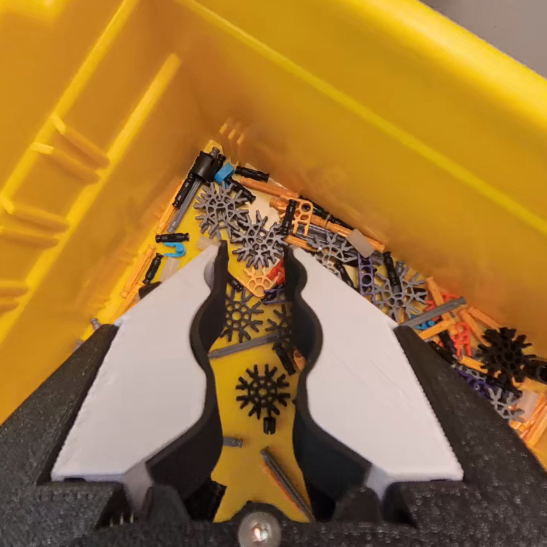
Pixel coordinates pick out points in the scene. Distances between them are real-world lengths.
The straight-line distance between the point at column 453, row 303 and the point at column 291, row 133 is 9.2 cm.
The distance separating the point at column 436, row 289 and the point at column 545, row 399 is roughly 6.4 cm.
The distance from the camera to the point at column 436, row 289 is 15.8 cm.
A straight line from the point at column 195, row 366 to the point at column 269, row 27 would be 7.5 cm long.
